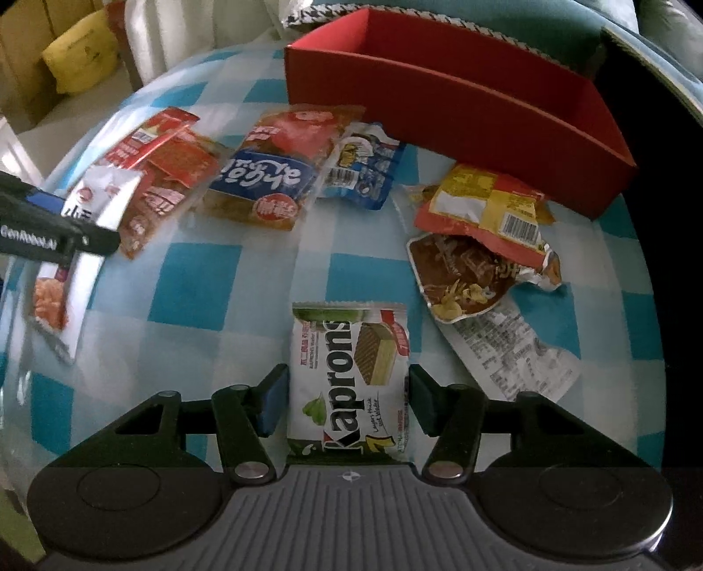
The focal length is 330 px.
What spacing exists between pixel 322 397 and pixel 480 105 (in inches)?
8.11

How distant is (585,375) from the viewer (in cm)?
15.9

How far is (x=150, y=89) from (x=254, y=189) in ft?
0.924

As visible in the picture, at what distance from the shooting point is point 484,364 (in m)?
0.160

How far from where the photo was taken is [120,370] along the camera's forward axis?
0.154 metres

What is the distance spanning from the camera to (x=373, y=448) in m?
0.120

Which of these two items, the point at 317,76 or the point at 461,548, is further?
the point at 317,76

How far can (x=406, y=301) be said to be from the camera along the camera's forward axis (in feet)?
0.582

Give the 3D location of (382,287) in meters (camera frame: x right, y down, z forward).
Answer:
(0.017, -0.006, 0.181)

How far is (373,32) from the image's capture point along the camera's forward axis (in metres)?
0.294

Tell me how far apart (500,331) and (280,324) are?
0.117 m

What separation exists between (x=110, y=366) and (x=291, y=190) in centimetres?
15.4

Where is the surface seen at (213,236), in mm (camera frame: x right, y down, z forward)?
(-86, -38, 190)

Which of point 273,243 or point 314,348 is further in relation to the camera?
point 273,243

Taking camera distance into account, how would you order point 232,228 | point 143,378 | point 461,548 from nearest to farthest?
point 461,548
point 143,378
point 232,228

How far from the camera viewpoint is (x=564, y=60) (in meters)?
0.259

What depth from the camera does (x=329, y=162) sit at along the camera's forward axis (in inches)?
7.94

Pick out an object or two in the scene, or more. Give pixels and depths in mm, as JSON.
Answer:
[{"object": "yellow-red packet", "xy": [483, 206], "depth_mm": 174}, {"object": "blue cookie packet", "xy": [364, 167], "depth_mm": 201}, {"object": "empty red box", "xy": [439, 110], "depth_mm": 200}]
